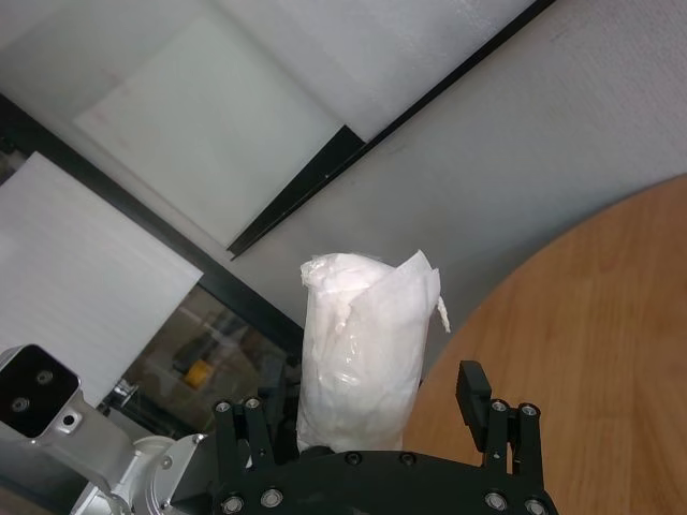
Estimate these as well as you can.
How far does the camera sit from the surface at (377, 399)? About 134mm.
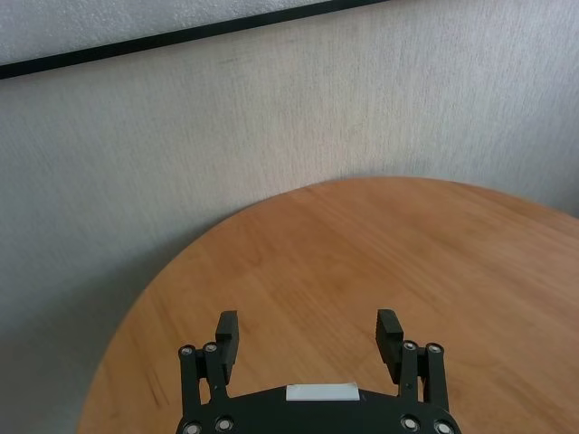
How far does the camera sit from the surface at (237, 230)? About 497mm.
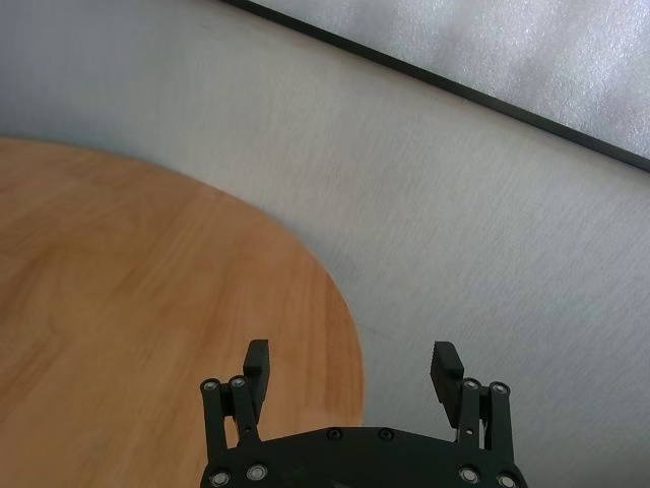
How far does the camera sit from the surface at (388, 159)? About 517mm.
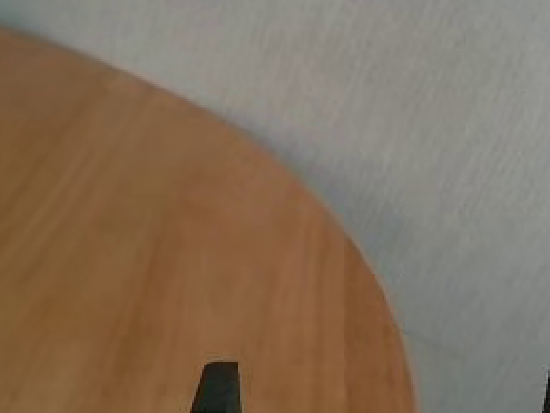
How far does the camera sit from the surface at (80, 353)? About 346mm.
